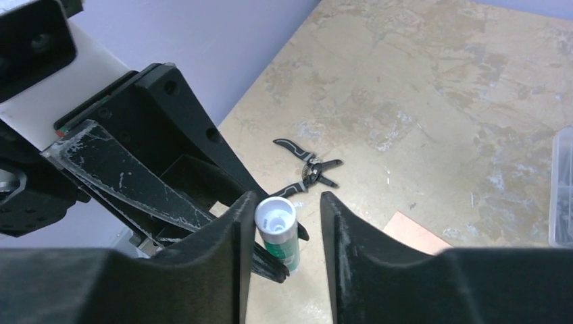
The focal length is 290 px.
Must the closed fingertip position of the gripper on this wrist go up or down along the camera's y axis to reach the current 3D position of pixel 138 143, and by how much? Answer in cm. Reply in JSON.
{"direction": "up", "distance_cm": 3.8}

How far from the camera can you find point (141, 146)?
6.23 inches

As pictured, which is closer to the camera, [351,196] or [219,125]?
[351,196]

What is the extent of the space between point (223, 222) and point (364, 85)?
488mm

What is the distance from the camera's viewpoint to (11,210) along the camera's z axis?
0.702ft

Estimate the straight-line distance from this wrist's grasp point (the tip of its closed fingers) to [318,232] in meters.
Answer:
0.346

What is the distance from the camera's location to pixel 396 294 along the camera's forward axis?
4.8 centimetres

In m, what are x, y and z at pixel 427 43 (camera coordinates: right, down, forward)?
(0.233, -0.211, 0.501)

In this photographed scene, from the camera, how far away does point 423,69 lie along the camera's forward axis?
1.597 feet

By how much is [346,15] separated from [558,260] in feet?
2.260

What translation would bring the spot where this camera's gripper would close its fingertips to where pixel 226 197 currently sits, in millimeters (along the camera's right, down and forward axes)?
(-41, -6, 41)

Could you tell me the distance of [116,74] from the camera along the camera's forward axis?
0.498 ft

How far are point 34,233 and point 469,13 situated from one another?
0.991 meters

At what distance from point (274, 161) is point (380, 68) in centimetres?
26.4

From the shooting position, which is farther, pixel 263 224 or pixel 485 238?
pixel 485 238

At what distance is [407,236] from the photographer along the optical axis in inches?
15.95

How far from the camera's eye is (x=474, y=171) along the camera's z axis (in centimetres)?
39.2

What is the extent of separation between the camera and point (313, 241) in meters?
0.480

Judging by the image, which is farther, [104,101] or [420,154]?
[420,154]

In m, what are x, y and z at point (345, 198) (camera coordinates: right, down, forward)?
(0.087, 0.053, 0.477)

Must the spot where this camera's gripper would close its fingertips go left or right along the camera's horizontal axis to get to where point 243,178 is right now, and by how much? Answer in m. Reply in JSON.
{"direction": "left", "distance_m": 0.025}

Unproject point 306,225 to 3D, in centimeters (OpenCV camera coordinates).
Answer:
(2.5, 10.0, 49.9)

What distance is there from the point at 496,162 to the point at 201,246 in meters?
0.418

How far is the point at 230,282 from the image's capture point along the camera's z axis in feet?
0.270

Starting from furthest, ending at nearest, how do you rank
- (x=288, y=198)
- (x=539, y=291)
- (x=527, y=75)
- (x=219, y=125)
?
(x=219, y=125)
(x=288, y=198)
(x=527, y=75)
(x=539, y=291)

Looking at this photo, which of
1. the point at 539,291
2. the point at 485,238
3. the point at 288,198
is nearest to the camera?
the point at 539,291

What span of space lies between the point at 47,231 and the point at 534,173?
0.941 metres
